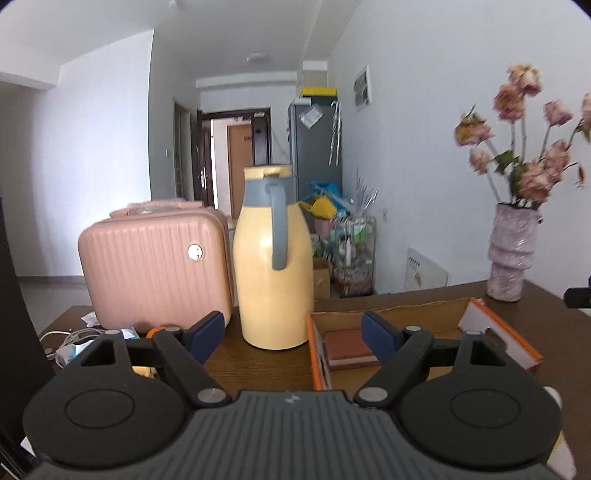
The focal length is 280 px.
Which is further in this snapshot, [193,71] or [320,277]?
[193,71]

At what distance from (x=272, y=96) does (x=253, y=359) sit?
177.69 inches

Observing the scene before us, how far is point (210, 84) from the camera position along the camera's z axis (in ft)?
12.129

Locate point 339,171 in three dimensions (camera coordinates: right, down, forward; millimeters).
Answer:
(502, -841, 2934)

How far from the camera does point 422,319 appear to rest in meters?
0.458

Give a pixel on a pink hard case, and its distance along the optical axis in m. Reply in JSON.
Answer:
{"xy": [155, 266], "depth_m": 0.436}

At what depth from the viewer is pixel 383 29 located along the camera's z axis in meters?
1.382

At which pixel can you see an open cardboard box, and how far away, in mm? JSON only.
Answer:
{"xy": [406, 314], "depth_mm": 454}

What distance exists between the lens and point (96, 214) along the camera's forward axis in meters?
2.311

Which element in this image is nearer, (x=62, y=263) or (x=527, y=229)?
(x=527, y=229)

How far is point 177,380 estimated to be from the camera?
66 mm

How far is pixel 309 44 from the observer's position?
8.462 ft

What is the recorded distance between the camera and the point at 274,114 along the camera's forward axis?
13.672 feet

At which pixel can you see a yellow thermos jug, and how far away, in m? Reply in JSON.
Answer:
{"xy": [273, 258], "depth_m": 0.393}

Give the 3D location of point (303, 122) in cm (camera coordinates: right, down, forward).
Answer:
(10.6, -134.8, 275.4)

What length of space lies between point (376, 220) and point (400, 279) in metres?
0.573

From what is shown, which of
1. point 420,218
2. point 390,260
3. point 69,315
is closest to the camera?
point 69,315

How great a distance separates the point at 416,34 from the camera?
1048 millimetres

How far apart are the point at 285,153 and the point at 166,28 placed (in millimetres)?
2724

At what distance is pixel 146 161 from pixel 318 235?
1.892 metres
